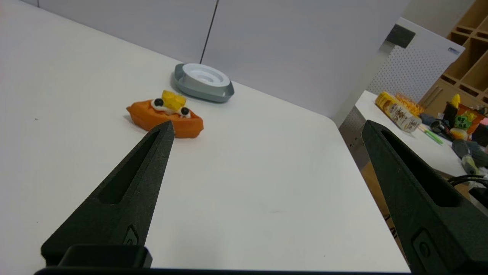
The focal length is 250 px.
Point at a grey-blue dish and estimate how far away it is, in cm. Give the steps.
Pixel: (226, 95)
Endpoints: (173, 75), (234, 89)
Apparent size = √((234 - 173)² + (89 - 75)²) = 63 px
Actual size ≈ 13.3 cm
Distance = focal length · actual size / apparent size = 250 · 13.3 / 63 = 52.8 cm
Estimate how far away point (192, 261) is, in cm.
24.4
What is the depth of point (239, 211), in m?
0.318
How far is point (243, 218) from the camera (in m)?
0.311
